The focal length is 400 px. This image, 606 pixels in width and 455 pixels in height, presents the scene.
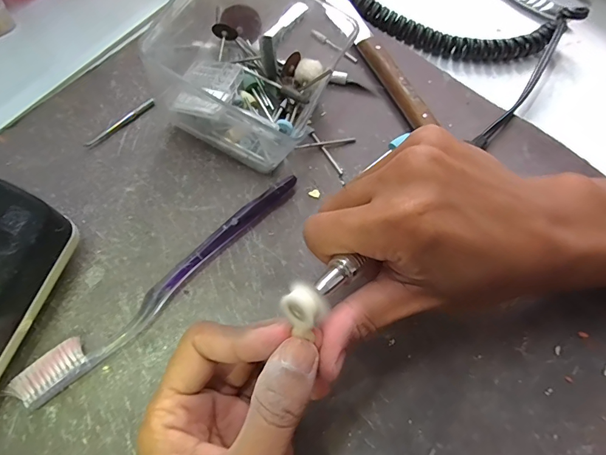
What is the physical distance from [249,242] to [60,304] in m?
0.113

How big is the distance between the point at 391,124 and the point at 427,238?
151mm

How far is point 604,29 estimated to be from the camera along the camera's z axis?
34.2 centimetres

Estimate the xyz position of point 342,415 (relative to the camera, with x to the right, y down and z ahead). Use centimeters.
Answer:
(2.0, 9.8, 21.3)

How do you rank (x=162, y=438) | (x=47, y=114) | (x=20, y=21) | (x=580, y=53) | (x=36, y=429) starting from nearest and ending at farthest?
(x=162, y=438) < (x=36, y=429) < (x=47, y=114) < (x=20, y=21) < (x=580, y=53)

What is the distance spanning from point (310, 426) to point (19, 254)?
6.53 inches

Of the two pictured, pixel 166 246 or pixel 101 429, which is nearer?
pixel 101 429

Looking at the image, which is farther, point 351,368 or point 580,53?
point 580,53

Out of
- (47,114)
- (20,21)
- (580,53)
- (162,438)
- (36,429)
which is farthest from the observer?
(580,53)

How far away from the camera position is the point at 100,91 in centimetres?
27.5

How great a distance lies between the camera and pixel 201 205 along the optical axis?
0.251m

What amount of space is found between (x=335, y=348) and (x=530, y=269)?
8.8 centimetres

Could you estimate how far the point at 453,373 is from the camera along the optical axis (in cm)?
22.8

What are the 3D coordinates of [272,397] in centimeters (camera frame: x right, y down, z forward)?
(-1.1, 6.2, 14.7)

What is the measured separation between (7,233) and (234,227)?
0.113 m

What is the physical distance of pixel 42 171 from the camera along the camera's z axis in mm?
248

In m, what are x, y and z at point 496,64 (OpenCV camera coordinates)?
(0.147, -0.124, 0.319)

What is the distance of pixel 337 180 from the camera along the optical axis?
26.6 cm

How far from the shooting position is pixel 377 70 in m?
0.297

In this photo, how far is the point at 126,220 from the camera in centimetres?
24.2

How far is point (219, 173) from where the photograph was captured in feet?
0.855

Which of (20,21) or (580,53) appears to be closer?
(20,21)

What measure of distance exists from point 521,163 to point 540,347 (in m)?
0.123
